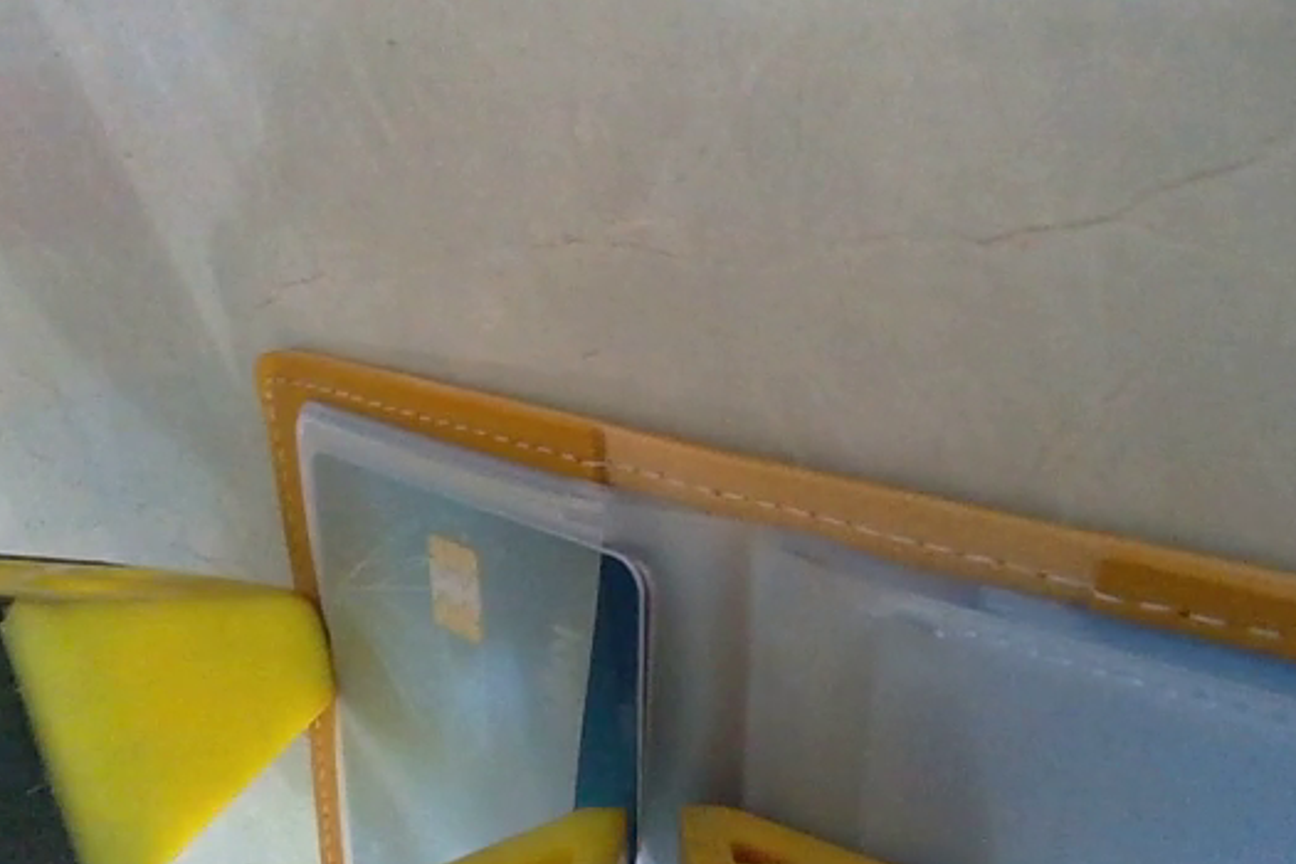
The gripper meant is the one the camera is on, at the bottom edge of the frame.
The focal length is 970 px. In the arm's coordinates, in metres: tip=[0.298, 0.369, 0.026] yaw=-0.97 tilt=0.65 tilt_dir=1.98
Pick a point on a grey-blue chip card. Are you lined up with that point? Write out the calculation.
Grey-blue chip card: at (462, 667)
Going straight down, the gripper lands at: (705, 809)
Gap right in the picture ≈ -0.034 m
Gap up in the picture ≈ 0.007 m
Picture right, in the arm's axes = (cos(yaw), sin(yaw)) = (cos(-0.97), sin(-0.97)) = (0.565, -0.825)
Picture up, in the arm's axes = (-sin(yaw), cos(yaw)) = (0.825, 0.565)
Move = gap right × picture right + gap up × picture up = -0.034 × (0.565, -0.825) + 0.007 × (0.825, 0.565) = (-0.013, 0.032) m
Goal = tip + move = (0.298, 0.369) + (-0.013, 0.032) = (0.285, 0.401) m
Length of the move = √((-0.013)² + 0.032²) = 0.035 m
Lined up (within 0.02 m)? 0.035 ≥ 0.02, so no
